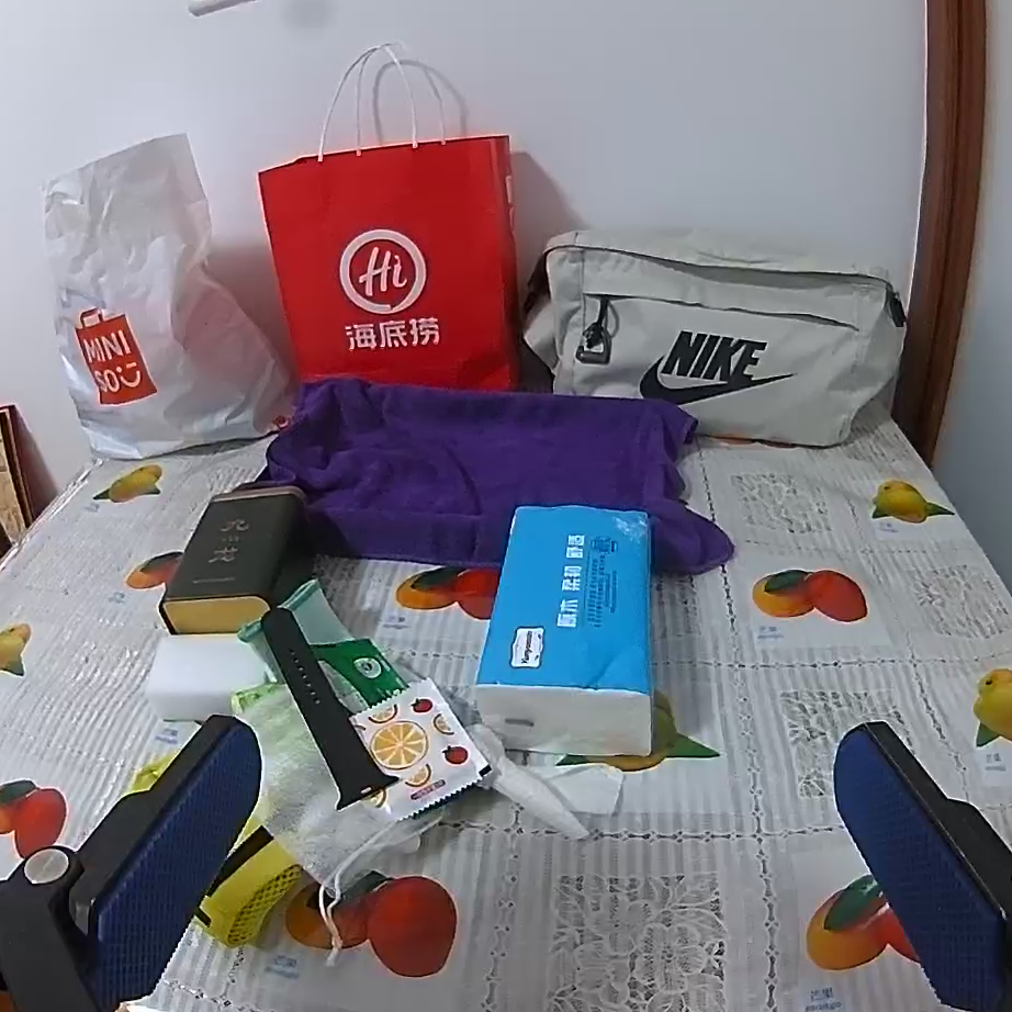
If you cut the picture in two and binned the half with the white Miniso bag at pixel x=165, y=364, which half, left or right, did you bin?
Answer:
left
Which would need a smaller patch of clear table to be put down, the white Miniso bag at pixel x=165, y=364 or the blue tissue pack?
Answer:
the blue tissue pack
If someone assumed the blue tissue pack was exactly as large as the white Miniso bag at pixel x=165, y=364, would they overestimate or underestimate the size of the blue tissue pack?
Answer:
overestimate
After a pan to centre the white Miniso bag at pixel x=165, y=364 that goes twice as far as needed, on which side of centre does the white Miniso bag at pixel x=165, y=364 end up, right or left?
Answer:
right
